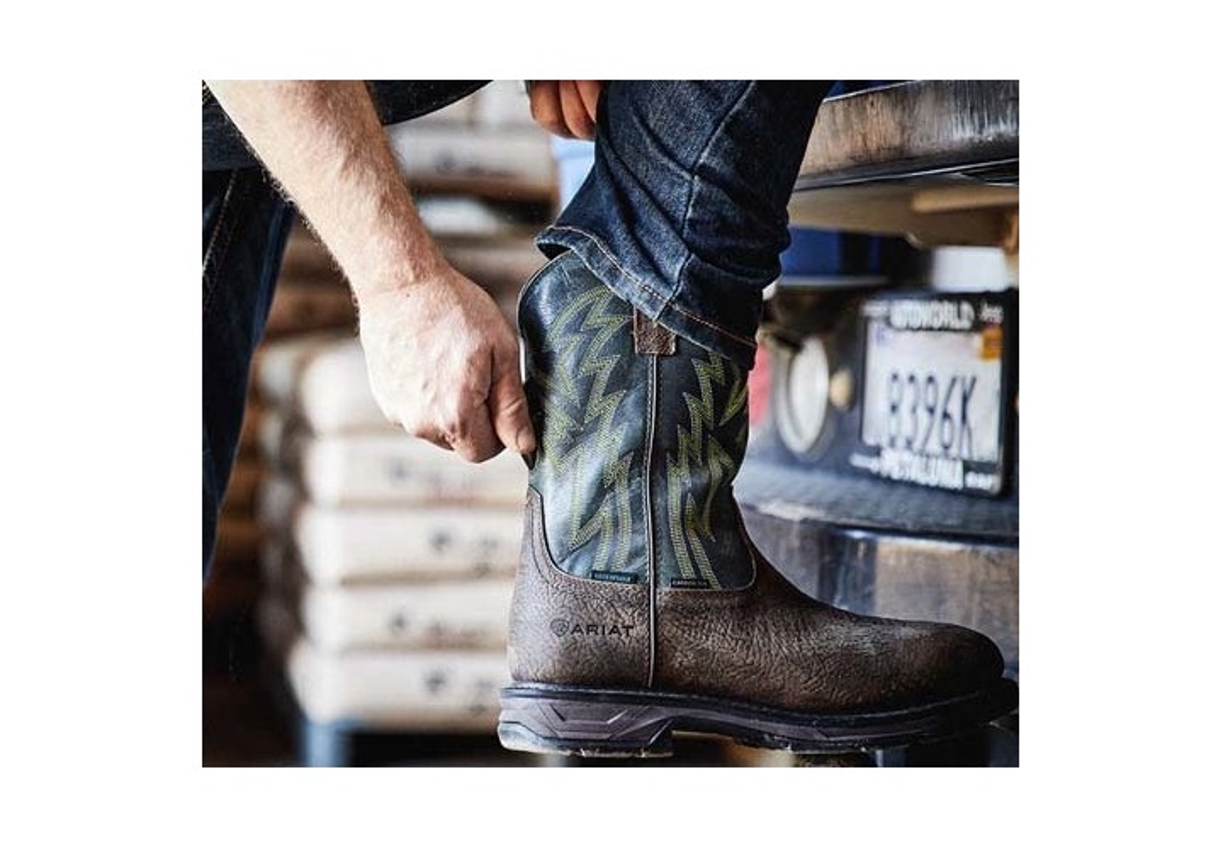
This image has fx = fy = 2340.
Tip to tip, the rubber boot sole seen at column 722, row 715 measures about 0.34 m.
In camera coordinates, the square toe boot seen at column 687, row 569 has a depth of 1.52 m.
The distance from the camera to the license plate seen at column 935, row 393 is 1.81 m.
